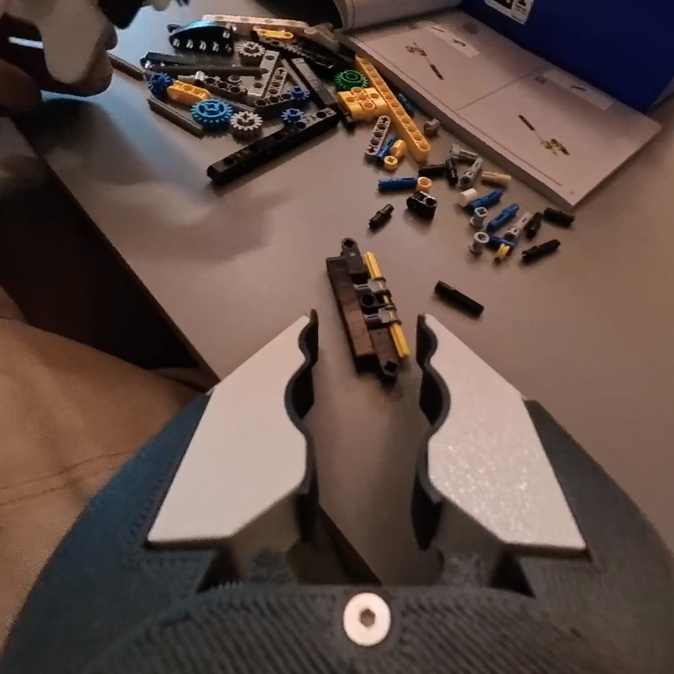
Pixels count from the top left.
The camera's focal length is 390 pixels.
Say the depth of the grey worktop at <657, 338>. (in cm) Close to 17.0 cm.
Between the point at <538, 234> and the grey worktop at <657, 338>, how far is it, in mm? They're about 76 mm apart.
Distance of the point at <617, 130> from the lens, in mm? About 247 mm.
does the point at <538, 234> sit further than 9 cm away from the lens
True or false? true
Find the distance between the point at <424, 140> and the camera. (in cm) The camera is 22.2 cm from the point at <424, 140>.
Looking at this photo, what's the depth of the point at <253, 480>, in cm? It's 7.3 cm away.
